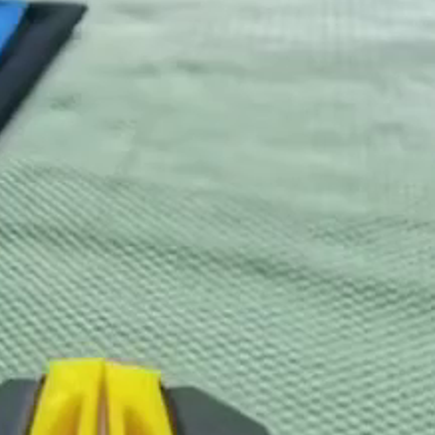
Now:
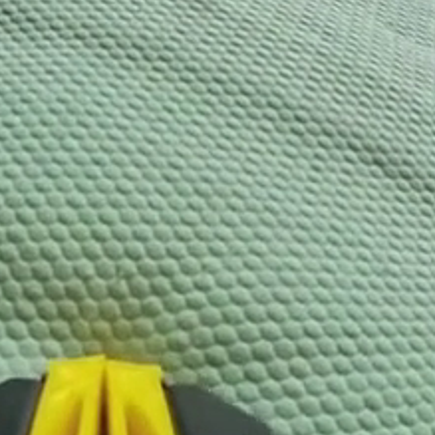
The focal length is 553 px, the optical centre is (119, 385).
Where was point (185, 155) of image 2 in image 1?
[110, 310]
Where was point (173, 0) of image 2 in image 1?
[95, 186]
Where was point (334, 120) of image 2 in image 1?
[221, 248]
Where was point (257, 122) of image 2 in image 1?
[161, 269]
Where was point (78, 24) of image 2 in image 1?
[30, 225]
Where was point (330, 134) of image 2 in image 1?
[218, 260]
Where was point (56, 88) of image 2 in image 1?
[20, 281]
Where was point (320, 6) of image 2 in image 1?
[210, 149]
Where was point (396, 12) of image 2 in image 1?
[277, 128]
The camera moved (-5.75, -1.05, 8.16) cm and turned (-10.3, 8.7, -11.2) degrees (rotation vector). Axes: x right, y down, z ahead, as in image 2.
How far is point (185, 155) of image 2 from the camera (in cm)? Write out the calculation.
Match in image 1: (110, 310)
Lens distortion: too large to triangulate
Depth ~ 18.7 cm
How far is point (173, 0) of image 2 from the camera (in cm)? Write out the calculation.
Match in image 1: (95, 186)
Lens distortion: too large to triangulate
Depth ~ 21.8 cm
